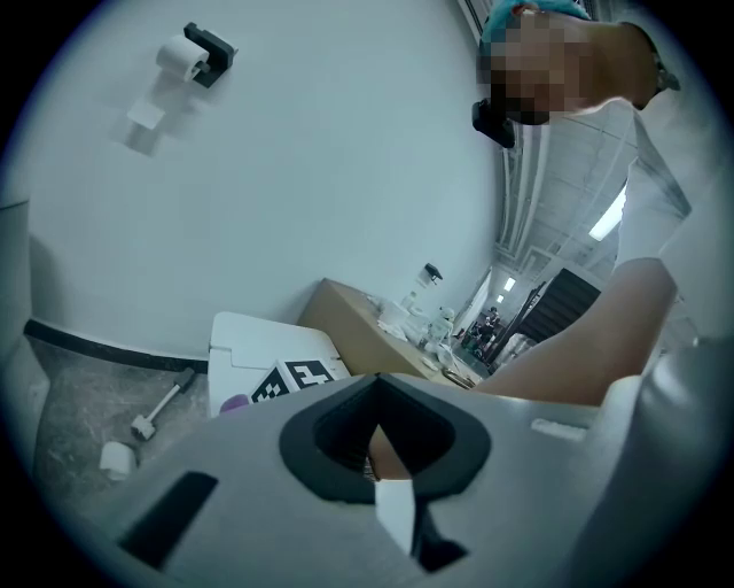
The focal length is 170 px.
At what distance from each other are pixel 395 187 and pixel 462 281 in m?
2.168

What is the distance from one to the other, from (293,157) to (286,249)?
33.6 centimetres

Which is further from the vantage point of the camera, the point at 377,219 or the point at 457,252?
the point at 457,252

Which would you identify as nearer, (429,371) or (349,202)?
(429,371)

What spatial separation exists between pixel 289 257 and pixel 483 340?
527.6cm

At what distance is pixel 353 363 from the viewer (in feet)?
1.884

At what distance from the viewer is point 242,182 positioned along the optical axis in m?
0.414

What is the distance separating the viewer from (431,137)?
0.753 meters

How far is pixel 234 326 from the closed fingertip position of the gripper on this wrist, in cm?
47.6

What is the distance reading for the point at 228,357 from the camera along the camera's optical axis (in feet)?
1.028

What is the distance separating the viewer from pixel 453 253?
171.8cm

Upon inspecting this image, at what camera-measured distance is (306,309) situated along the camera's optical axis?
31.71 inches

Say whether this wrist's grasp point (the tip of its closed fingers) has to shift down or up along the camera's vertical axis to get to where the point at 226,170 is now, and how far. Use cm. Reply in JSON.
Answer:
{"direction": "up", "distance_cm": 41.3}

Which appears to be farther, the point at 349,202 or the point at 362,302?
the point at 362,302

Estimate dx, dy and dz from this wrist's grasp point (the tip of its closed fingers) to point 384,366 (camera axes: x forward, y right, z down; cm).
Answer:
(40.6, 3.3, 18.3)

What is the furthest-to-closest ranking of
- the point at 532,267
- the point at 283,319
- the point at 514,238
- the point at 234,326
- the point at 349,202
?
the point at 532,267
the point at 514,238
the point at 283,319
the point at 349,202
the point at 234,326

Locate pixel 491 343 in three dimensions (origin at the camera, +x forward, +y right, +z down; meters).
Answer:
(4.122, 3.286, 1.449)

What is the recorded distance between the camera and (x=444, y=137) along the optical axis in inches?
31.56

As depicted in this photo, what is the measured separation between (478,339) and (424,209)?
15.231 ft

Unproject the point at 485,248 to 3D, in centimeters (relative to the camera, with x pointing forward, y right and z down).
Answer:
(251.3, 186.7, -69.8)

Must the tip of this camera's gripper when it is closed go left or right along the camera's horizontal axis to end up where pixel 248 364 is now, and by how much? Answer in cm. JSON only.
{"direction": "left", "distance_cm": 29.5}

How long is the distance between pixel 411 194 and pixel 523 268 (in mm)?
3721

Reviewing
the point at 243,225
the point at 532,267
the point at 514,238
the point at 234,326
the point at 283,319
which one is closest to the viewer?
the point at 234,326

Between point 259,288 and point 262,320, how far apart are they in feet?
0.686

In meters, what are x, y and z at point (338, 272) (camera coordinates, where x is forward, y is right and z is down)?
(0.873, -0.166, -0.094)

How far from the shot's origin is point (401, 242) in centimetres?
107.5

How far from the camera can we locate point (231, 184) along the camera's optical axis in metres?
0.395
